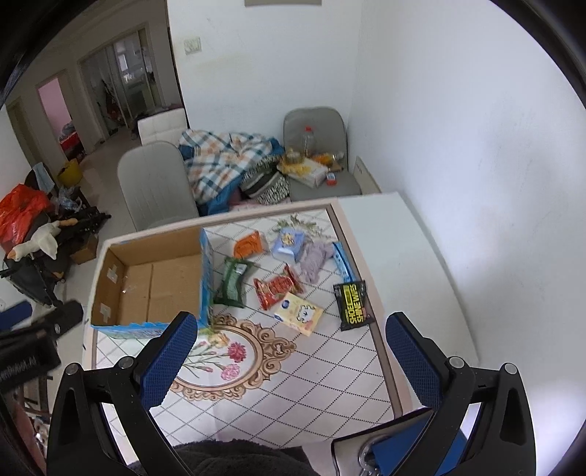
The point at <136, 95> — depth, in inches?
About 108.0 in.
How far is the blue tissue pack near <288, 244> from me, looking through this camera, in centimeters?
About 62.4 cm.
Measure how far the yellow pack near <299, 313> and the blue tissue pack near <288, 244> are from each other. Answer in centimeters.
About 20.8 cm.
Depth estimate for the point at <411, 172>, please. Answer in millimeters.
About 752 mm.
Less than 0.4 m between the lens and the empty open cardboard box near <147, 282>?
No.
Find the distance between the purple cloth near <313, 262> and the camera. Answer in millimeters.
About 587 mm.
